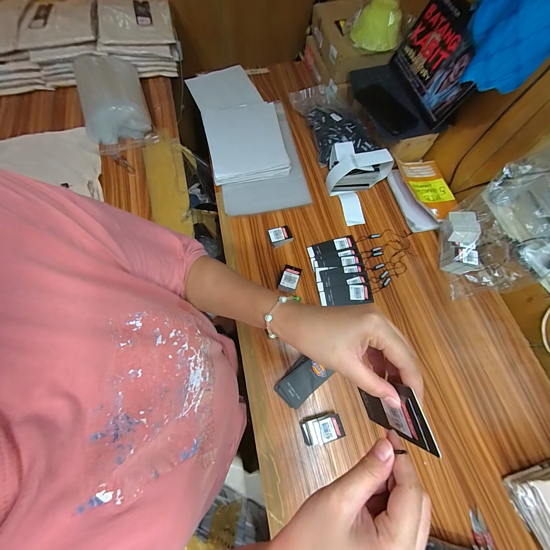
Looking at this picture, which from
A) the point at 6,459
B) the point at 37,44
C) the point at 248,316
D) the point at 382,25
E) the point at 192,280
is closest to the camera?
the point at 6,459

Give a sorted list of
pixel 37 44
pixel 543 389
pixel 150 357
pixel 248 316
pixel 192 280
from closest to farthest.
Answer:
pixel 150 357 → pixel 248 316 → pixel 192 280 → pixel 543 389 → pixel 37 44

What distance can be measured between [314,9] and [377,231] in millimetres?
757

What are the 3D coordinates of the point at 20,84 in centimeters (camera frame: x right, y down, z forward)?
(-80.8, -60.4, 77.1)

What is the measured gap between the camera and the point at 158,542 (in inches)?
7.36

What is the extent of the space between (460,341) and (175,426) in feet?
1.926

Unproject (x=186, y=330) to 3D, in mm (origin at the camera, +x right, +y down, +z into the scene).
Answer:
(-94, 59, 258)

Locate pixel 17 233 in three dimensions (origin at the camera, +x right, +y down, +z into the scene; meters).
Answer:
(-0.167, -0.027, 0.158)

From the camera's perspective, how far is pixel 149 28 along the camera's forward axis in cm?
73.9

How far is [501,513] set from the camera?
1.383 feet

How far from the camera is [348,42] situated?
2.234ft

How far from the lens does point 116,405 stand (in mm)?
188

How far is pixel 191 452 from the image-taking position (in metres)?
0.240

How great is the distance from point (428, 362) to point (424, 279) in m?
0.191

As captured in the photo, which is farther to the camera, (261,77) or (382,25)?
(261,77)

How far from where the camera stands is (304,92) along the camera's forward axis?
74.5cm

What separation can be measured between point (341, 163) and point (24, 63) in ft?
3.273

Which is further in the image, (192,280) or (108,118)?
(108,118)

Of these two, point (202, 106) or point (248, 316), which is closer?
point (248, 316)

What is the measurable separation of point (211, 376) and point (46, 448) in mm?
168

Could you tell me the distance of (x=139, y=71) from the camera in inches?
32.16

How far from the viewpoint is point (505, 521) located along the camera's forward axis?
1.368ft

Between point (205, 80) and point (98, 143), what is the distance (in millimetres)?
401
